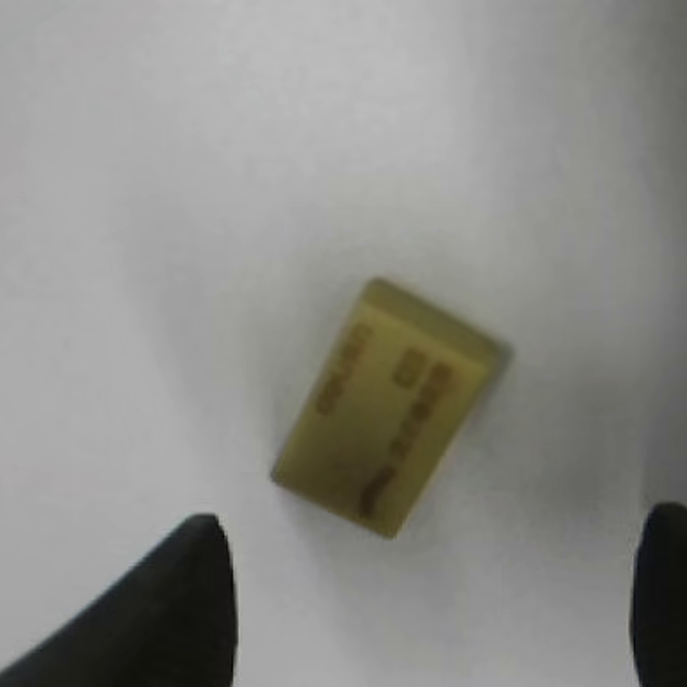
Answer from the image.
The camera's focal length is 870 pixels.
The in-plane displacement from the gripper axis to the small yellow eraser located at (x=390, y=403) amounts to 0.6 centimetres to the left and 2.4 centimetres up.
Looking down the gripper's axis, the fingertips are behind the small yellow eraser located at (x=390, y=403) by 0.7 centimetres.
